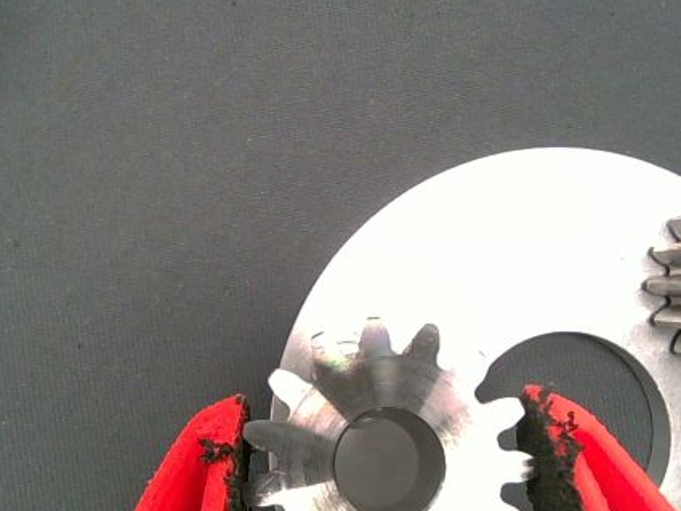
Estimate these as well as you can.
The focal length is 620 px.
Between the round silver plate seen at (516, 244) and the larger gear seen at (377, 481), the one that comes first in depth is the larger gear.
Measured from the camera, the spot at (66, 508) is 15 cm away.
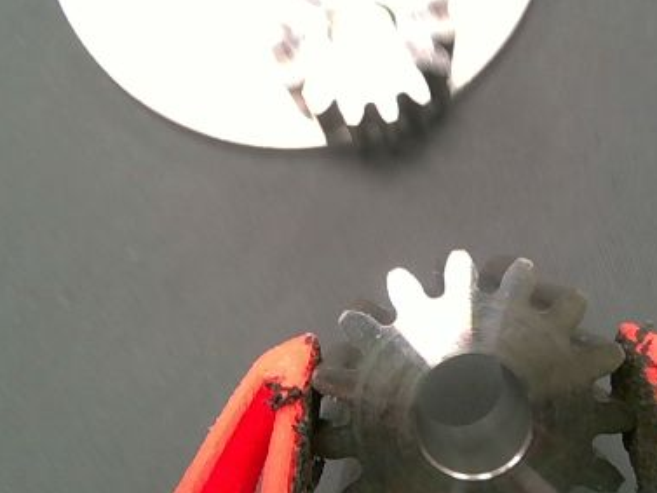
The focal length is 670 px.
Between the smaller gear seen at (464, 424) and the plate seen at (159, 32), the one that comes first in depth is the smaller gear.
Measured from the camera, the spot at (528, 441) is 8 cm away.
